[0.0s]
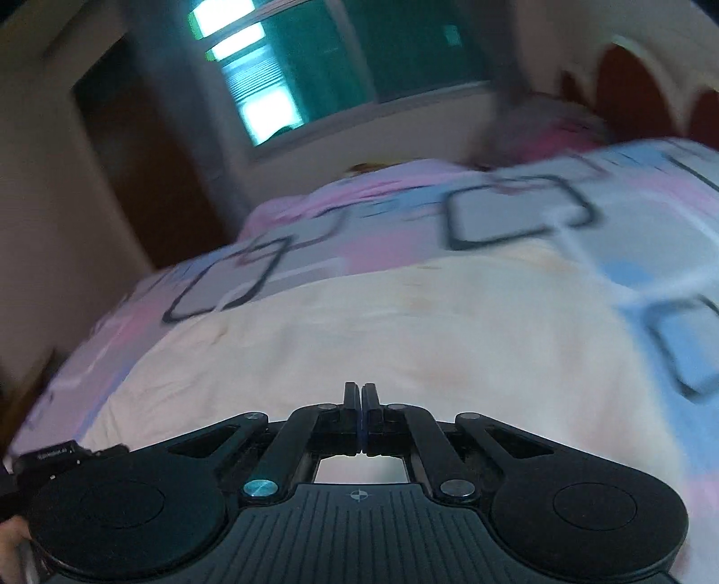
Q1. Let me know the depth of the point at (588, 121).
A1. About 1056 millimetres.

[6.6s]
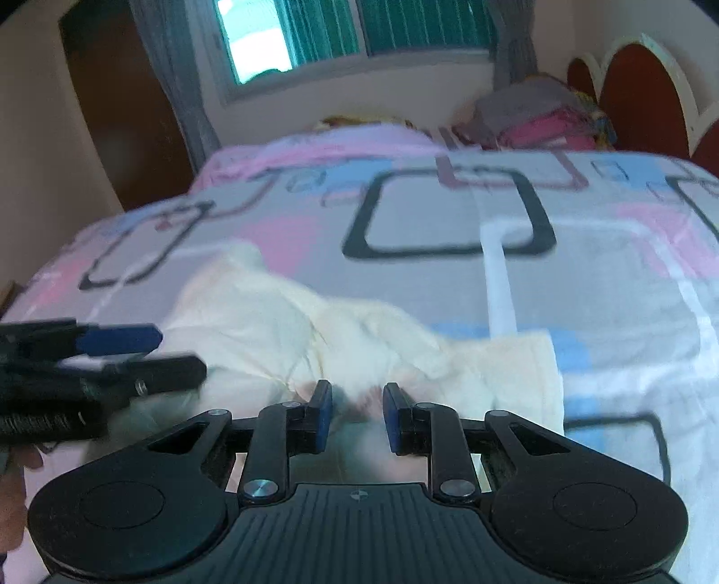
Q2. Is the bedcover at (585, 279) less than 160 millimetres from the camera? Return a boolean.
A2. False

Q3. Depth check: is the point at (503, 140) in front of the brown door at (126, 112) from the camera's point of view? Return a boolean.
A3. True

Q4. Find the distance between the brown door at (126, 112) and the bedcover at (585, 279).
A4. About 2480 millimetres.

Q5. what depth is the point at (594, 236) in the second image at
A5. About 342 millimetres.

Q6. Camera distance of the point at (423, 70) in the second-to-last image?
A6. About 1548 millimetres.

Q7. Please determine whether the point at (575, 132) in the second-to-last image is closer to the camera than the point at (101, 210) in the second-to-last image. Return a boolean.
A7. True

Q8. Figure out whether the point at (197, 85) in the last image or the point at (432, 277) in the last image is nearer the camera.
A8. The point at (432, 277) in the last image.

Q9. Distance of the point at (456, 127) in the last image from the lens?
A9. About 1520 millimetres.

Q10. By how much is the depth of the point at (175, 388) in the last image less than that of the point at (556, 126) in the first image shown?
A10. 967 millimetres.

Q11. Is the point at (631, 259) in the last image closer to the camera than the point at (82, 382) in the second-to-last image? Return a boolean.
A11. True

